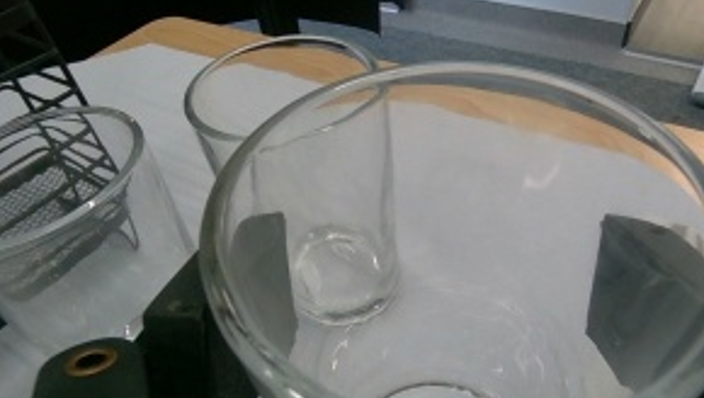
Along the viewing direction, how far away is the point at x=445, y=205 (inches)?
Approx. 5.1 inches

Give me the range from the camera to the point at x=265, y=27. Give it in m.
Approx. 1.489 metres

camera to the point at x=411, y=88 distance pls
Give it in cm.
Approx. 10.8 centimetres

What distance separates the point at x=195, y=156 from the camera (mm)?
Approx. 334 millimetres

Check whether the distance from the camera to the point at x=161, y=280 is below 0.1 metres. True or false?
False

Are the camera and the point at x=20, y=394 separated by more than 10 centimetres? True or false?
True

